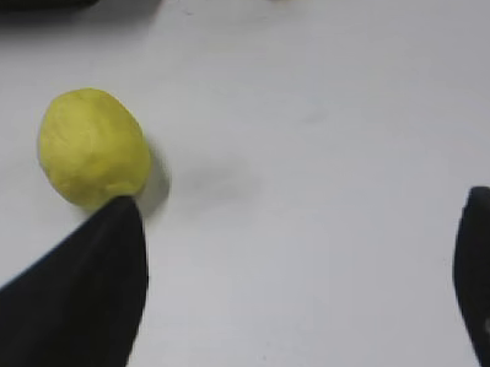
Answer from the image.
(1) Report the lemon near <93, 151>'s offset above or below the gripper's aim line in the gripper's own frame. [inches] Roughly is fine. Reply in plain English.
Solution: The gripper's vertical error to the lemon near <93, 151>, expressed in its own frame, is 3 inches down.
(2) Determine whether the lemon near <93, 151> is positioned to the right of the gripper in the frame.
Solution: no
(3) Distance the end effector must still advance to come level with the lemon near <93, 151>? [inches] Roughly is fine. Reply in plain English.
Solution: The lemon near <93, 151> lies ahead of the gripper tips, along the gripper axis, by 8 inches.
